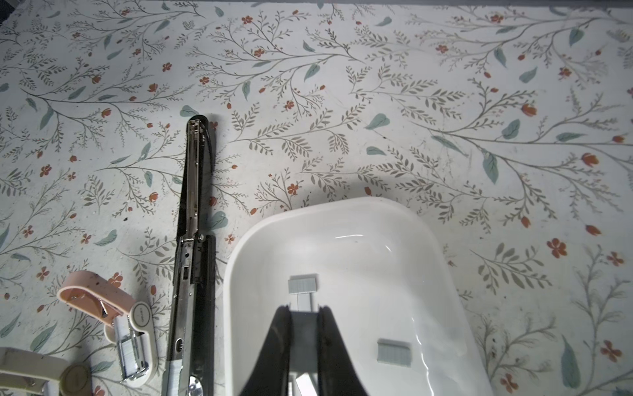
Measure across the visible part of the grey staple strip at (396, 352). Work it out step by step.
Real span ~ 2.7 cm
Opposite edges: (378, 350), (411, 355)
Span in pixels = sqrt((411 - 378)**2 + (355 - 350)**2) = 33 px
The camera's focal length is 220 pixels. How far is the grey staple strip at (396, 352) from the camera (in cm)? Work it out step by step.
Depth = focal length * real span / span in pixels = 220 * 2.7 / 33 = 18.0 cm
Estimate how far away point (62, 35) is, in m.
0.402
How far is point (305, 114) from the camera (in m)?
0.292
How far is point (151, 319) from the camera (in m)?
0.224
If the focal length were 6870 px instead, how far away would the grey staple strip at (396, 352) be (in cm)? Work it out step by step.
Depth = focal length * real span / span in pixels = 6870 * 2.7 / 33 = 562.1 cm
